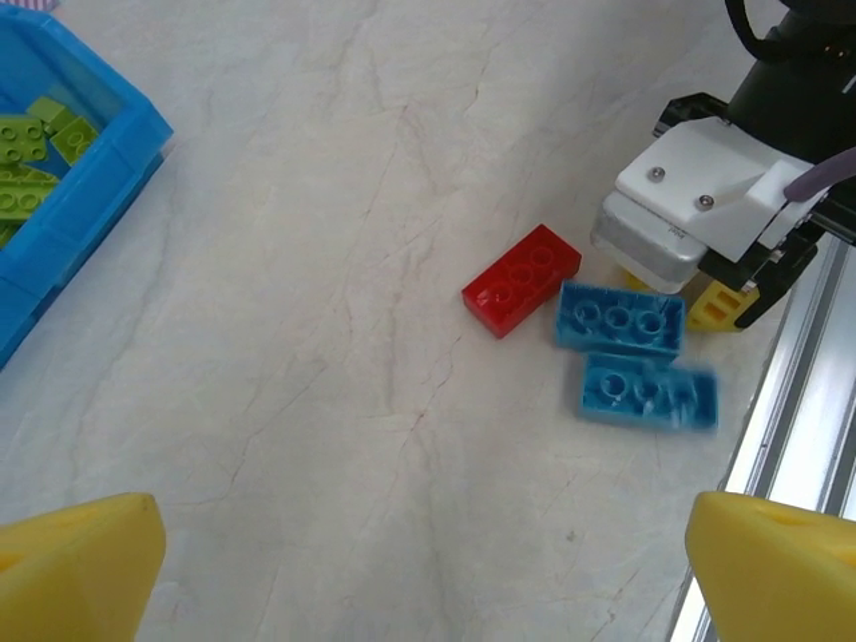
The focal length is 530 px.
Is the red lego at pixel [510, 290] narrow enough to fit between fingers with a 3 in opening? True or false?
true
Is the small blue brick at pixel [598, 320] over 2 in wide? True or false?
false
